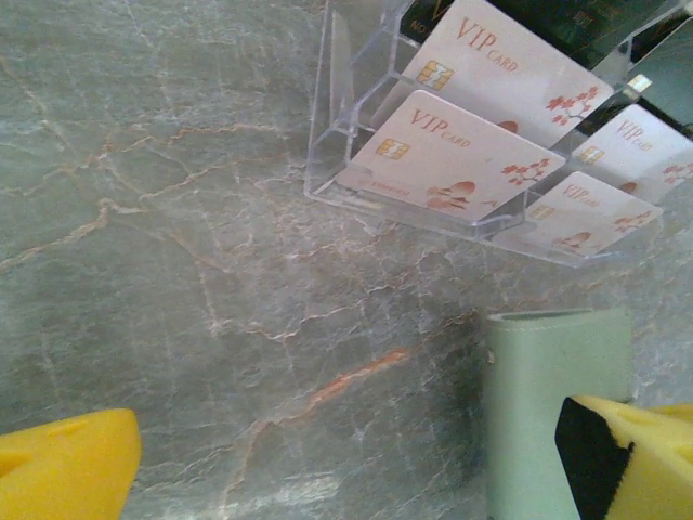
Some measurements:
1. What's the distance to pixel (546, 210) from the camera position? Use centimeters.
~21.2 cm
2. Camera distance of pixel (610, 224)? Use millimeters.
~234 mm
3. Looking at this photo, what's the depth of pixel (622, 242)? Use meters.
~0.304 m
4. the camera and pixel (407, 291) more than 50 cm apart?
No
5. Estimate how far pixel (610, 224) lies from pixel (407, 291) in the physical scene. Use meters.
~0.128 m
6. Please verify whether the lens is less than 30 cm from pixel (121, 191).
Yes
